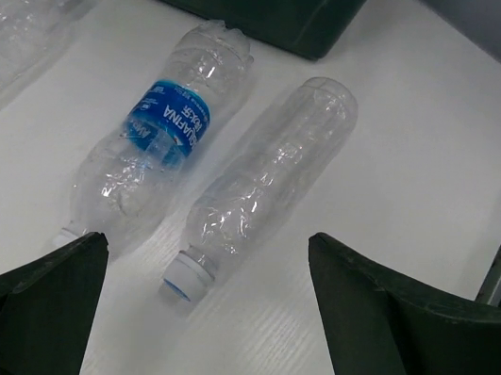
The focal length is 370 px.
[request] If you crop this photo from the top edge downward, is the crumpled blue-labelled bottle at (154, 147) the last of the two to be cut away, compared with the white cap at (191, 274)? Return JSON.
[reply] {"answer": "no"}
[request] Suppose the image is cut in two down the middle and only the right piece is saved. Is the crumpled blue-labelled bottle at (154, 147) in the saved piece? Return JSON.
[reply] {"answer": "no"}
